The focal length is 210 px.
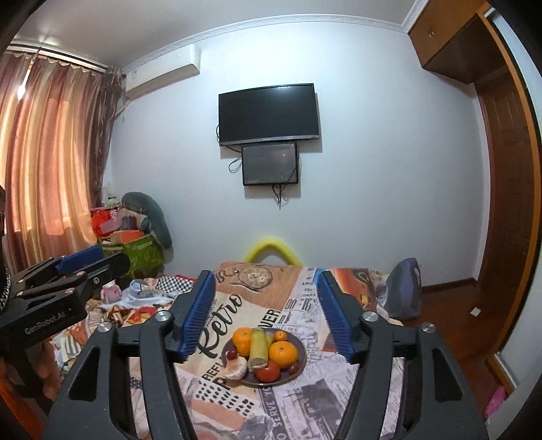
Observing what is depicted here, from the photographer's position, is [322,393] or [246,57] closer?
[322,393]

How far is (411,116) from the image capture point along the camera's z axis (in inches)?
46.88

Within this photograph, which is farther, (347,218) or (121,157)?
(121,157)

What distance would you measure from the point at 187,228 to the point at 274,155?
93.1cm

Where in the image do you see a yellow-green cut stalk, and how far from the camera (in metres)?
[257, 345], 0.376 metres

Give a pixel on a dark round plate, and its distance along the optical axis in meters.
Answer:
(300, 364), 0.379 meters

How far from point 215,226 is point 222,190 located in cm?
29.6

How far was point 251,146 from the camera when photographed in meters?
1.406

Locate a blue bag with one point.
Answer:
(402, 290)

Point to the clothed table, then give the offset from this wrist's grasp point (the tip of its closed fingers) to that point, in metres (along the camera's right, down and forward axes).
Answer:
(338, 389), offset (0.147, 0.294, 0.174)

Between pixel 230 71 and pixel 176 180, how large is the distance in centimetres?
103.0

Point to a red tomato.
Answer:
(268, 372)

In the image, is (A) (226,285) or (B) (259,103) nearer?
(A) (226,285)

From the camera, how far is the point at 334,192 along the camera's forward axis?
1.433 meters

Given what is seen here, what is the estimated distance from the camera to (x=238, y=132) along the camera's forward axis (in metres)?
1.402

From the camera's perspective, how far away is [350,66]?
3.949 feet

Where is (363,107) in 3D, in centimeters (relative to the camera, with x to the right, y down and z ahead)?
(73.4, -87.0, 126.6)

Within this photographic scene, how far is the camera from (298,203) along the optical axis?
1.495m

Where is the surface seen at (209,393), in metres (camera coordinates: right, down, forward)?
(-0.110, 0.337, 0.306)

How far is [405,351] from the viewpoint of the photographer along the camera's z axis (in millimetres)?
61

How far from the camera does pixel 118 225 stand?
4.637ft

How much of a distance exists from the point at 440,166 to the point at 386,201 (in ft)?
2.056
